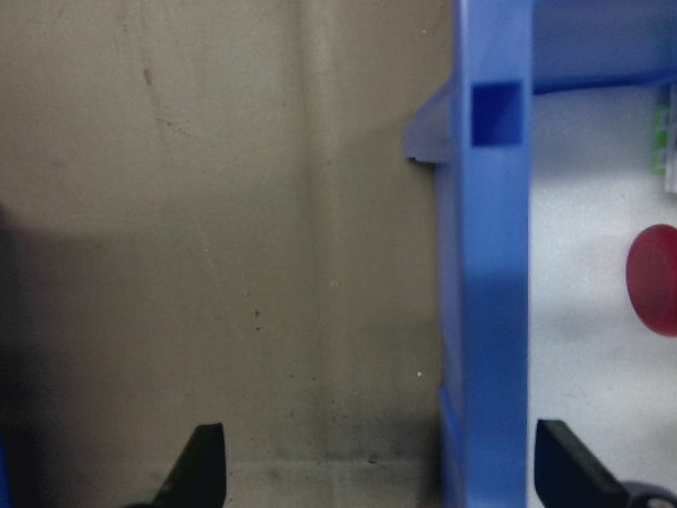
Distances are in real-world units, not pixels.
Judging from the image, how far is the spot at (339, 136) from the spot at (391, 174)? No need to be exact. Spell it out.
Three centimetres.
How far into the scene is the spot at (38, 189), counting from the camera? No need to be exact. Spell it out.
Twenty-three centimetres.
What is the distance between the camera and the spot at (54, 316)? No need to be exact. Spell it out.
Twenty-four centimetres.
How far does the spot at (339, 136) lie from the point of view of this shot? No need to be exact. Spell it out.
Twenty-two centimetres.
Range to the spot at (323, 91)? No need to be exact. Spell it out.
Twenty-one centimetres.
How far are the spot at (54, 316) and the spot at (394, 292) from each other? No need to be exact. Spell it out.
Sixteen centimetres.
